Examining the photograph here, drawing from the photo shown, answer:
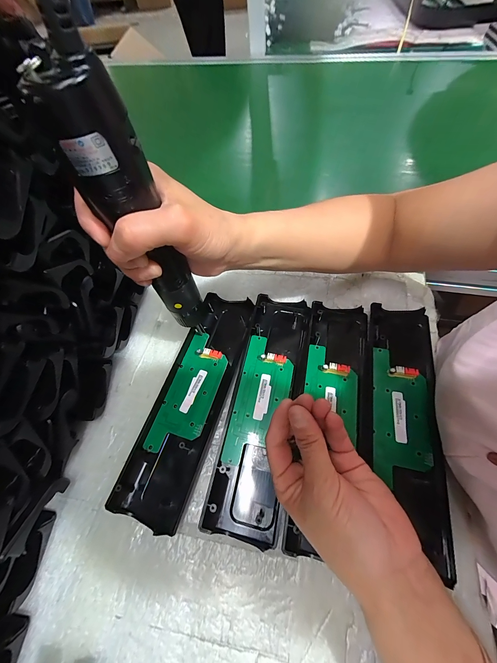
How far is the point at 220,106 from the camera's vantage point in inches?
33.19

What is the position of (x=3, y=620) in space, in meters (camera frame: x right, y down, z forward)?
(-0.193, 0.227, 0.206)

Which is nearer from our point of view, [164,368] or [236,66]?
[164,368]

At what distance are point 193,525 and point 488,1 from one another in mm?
1245

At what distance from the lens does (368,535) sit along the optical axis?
0.152 metres

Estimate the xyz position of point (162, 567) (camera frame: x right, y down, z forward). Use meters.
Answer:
(-0.075, 0.207, 0.229)

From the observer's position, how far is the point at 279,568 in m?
0.224

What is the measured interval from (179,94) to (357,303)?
929mm

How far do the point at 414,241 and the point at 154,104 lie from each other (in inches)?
39.25

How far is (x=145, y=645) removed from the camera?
0.678 feet

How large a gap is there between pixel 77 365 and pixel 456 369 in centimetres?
34.5

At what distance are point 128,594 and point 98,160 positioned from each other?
12.70 inches

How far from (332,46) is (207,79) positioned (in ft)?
1.192

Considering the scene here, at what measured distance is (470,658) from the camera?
0.140 meters

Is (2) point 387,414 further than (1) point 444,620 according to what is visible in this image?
Yes

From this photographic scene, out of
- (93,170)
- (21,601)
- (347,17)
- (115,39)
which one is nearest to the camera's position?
(93,170)

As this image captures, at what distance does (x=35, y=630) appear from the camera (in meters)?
0.216

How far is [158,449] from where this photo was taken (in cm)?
26.4

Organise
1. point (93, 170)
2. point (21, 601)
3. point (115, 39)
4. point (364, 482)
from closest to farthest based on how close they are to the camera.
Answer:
point (93, 170)
point (364, 482)
point (21, 601)
point (115, 39)

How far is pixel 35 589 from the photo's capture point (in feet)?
0.753

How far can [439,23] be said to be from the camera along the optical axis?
2.227ft

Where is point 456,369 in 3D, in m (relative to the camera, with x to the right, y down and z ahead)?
(0.154, 0.028, 0.194)

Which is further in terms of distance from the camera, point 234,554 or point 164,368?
point 164,368
